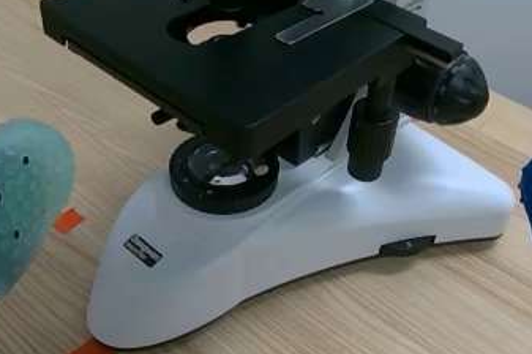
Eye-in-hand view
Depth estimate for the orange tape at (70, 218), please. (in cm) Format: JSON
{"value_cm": 44}
